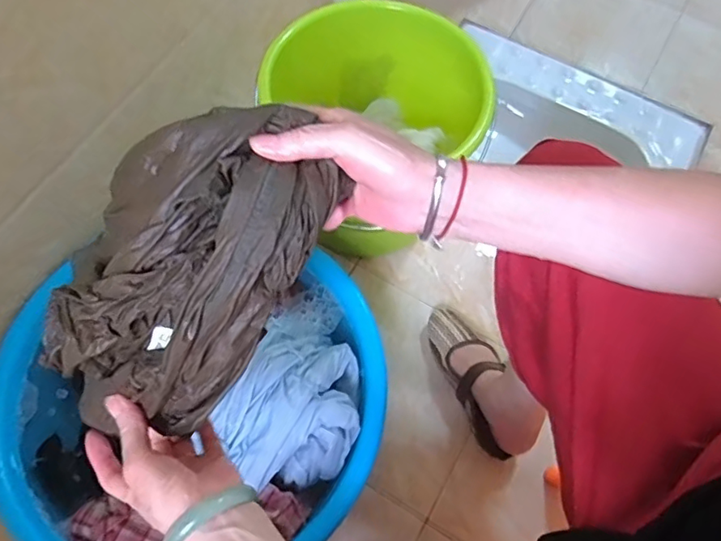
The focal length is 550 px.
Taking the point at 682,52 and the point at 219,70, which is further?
the point at 682,52

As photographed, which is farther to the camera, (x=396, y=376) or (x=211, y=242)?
(x=396, y=376)

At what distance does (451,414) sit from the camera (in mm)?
870

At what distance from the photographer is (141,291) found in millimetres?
344

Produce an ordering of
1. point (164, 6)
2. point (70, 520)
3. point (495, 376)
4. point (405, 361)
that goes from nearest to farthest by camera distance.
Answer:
point (70, 520) < point (164, 6) < point (495, 376) < point (405, 361)

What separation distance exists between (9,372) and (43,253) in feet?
0.526

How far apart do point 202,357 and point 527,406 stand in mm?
516

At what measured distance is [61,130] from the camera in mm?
680

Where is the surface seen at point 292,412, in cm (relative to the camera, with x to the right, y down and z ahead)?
(-7.9, 16.6, 64.3)

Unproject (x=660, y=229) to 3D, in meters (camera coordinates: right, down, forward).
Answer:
(0.185, -0.025, 0.339)

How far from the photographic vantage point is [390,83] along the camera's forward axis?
0.901 metres

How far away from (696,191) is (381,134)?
0.200 m

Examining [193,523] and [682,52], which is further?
[682,52]

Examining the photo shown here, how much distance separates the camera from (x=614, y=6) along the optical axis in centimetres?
120.8

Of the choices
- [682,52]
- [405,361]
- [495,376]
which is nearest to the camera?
[495,376]

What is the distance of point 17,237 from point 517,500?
0.778 m

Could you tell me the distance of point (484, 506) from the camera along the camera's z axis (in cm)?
81.6

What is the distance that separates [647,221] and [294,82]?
0.742 metres

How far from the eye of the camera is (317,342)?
0.742 meters

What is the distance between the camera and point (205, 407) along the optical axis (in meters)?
0.414

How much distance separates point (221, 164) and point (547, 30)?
1.089m

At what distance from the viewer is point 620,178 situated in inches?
13.95

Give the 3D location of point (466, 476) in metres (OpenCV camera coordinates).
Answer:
(0.160, 0.313, 0.835)
